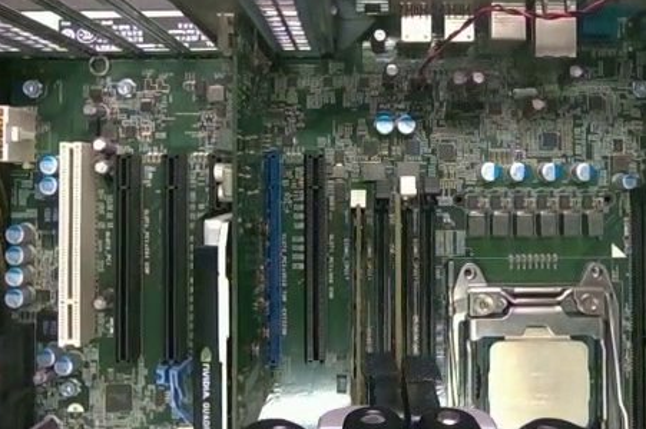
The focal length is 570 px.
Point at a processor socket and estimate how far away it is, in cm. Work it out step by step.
Position in the image: (537, 362)
Edges: (447, 352), (618, 352)
Size in the image = 618 - 447 = 171 px
True size ≈ 7.5 cm
Depth = focal length × true size / size in the image = 570 × 7.5 / 171 = 25.0 cm
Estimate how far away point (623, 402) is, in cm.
24.8
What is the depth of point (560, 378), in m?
0.242
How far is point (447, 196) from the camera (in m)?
0.251
